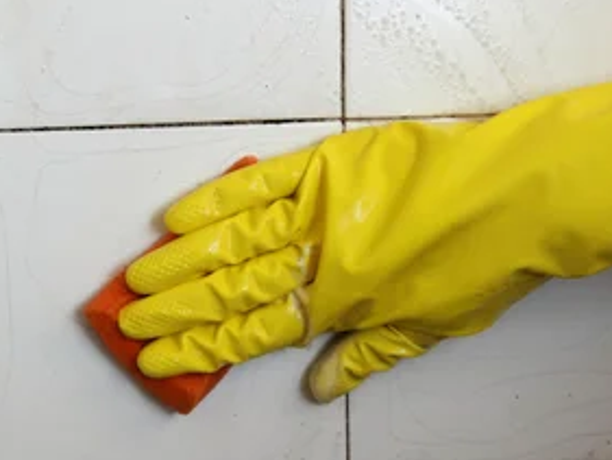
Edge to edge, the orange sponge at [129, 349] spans 6.4 cm.
